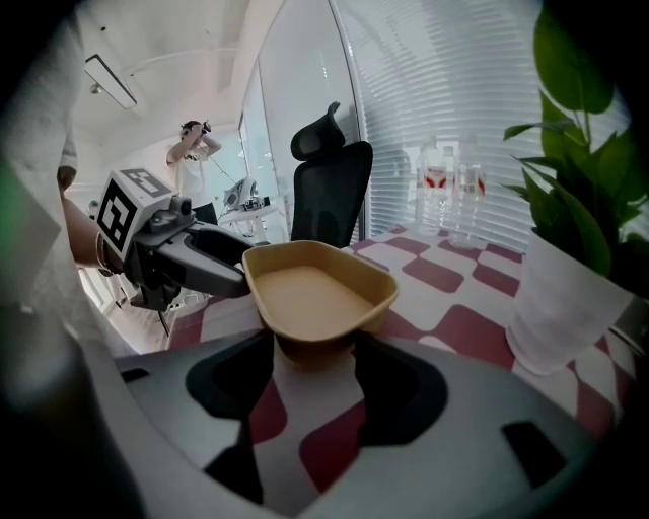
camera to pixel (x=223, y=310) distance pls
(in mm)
177
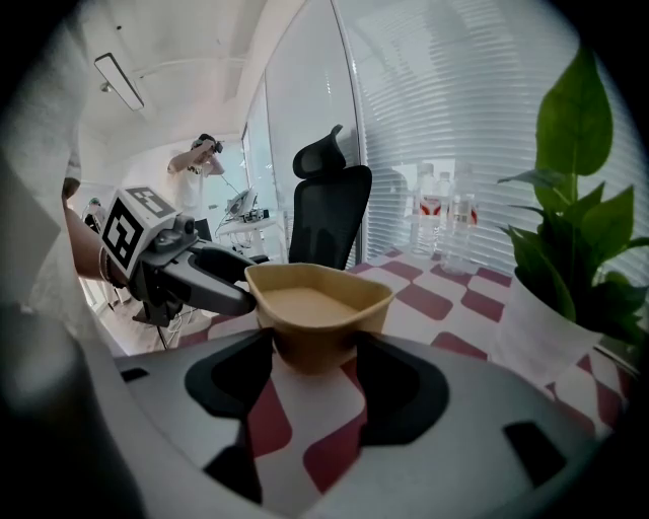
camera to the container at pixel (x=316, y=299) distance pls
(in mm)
164
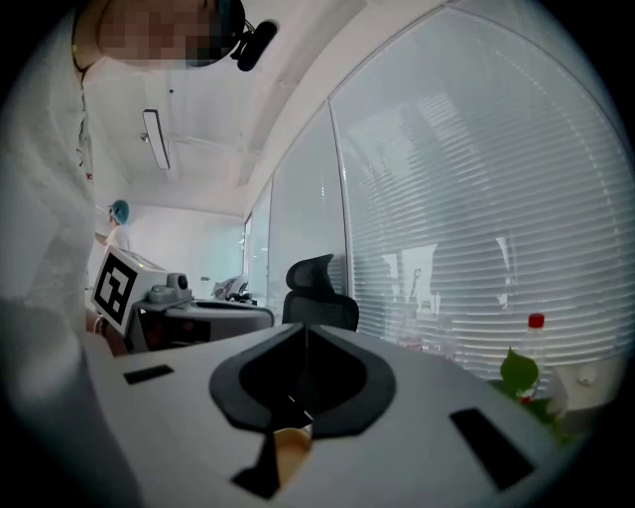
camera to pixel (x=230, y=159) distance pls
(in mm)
2305
